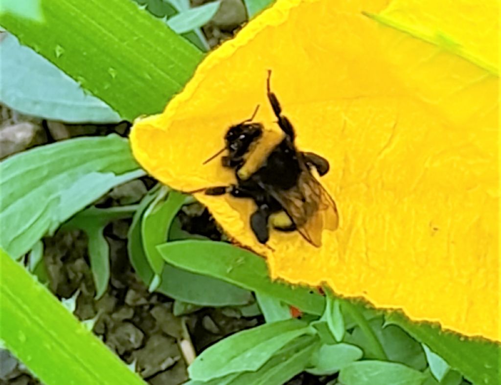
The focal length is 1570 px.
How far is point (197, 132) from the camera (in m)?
0.176
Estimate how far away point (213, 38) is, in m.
0.263
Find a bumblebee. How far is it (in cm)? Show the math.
Position in the image: (277, 178)
Edge pixels: (239, 123), (320, 243)
Apparent size = sqrt((320 - 239)**2 + (243 - 123)**2) = 145 px
Physical size ~ 1.8 cm
Distance from the camera = focal length * physical size / apparent size = 1570 * 1.8 / 145 = 19.5 cm
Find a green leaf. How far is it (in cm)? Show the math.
Position in the image: (237, 271)
Edge pixels: (159, 246), (323, 304)
Apparent size = sqrt((323 - 159)**2 + (304 - 246)**2) = 174 px
Physical size ~ 2.4 cm
Distance from the camera = focal length * physical size / apparent size = 1570 * 2.4 / 174 = 21.7 cm
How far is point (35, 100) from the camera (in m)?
0.231
